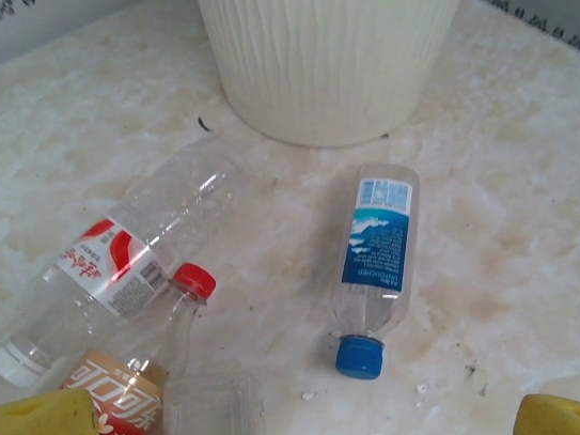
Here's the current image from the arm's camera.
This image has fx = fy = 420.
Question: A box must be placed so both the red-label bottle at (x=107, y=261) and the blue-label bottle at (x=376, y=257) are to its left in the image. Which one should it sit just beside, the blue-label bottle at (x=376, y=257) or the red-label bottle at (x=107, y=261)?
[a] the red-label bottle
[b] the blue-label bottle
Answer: b

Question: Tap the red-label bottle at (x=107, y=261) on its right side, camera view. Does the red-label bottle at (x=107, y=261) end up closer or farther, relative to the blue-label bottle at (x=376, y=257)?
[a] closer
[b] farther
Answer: b

